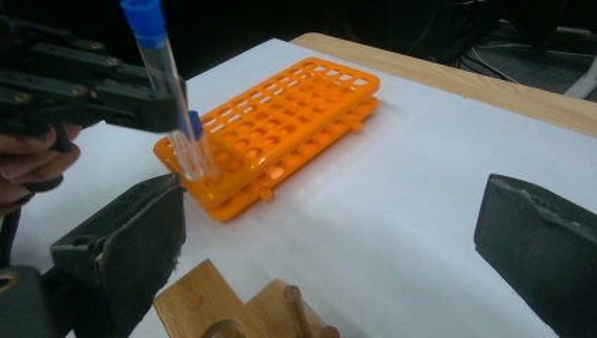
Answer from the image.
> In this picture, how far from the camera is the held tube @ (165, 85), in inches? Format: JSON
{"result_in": 6.2}
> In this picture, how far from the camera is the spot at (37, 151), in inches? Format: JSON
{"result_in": 7.0}
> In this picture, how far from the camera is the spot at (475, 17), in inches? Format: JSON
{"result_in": 63.4}
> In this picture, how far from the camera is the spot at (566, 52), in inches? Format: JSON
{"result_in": 61.2}
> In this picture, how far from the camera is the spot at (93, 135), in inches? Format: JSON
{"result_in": 18.1}
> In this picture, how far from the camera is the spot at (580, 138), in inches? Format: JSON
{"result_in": 11.8}
